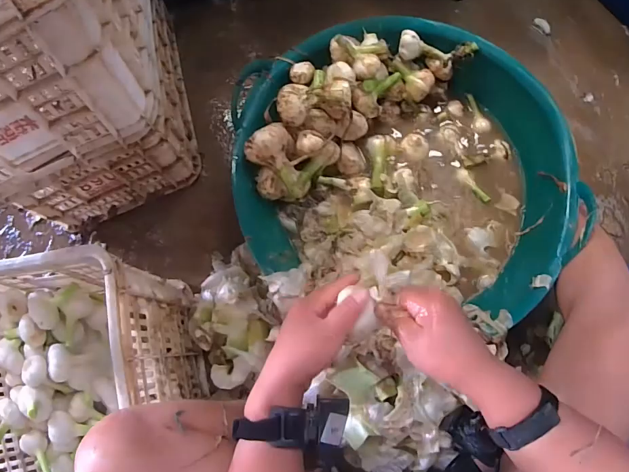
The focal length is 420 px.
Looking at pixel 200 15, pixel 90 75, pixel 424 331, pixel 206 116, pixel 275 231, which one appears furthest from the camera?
pixel 200 15

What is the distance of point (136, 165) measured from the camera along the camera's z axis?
669 millimetres

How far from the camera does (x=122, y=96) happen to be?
0.456 metres

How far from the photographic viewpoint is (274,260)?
0.586m

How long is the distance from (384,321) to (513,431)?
15.9 centimetres

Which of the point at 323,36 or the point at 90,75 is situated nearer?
the point at 90,75

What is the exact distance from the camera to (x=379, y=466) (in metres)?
0.475

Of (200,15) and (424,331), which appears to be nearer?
(424,331)

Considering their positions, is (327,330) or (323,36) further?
(323,36)

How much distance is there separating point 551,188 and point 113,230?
84.3cm

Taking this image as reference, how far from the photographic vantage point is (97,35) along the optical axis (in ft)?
1.186

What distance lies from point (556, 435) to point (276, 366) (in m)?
0.248

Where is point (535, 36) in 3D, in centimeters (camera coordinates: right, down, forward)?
(57.3, -51.3, 88.5)

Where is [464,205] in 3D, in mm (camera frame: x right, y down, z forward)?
(260, -50, 691)

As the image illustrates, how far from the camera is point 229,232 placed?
78.0 centimetres

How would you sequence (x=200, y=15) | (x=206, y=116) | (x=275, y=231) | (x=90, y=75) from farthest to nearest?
1. (x=200, y=15)
2. (x=206, y=116)
3. (x=275, y=231)
4. (x=90, y=75)

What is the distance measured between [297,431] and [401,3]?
979mm

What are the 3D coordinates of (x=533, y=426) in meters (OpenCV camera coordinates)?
(0.178, 0.164, 0.288)

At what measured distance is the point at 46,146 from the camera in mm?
471

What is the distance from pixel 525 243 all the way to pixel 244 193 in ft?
1.527

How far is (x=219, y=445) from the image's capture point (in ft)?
1.208

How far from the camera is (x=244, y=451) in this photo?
0.329m

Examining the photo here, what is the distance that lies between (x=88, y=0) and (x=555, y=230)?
716mm
